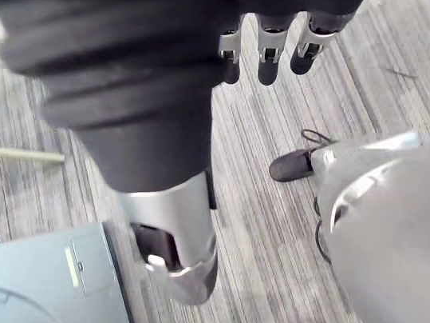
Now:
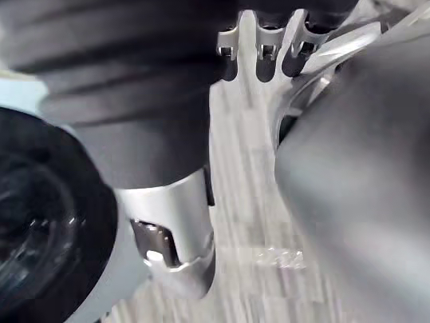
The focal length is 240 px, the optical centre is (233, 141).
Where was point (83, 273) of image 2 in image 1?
out of view
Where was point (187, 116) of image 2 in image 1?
on the gripper
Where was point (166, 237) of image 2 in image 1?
on the gripper
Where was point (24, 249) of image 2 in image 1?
out of view
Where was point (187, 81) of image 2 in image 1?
on the gripper
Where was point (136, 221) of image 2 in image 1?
on the gripper
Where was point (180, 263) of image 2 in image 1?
on the gripper
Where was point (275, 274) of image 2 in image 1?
out of view
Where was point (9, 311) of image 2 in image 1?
out of view
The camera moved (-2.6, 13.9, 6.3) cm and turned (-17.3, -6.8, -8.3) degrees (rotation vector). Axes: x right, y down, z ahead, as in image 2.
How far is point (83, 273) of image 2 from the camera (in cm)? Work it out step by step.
In image 1: out of view, so can't triangulate
Estimated depth ~ 47.7 cm
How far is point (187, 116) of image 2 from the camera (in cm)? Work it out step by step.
In image 1: it moves with the camera, so can't triangulate
Estimated depth ~ 5.6 cm
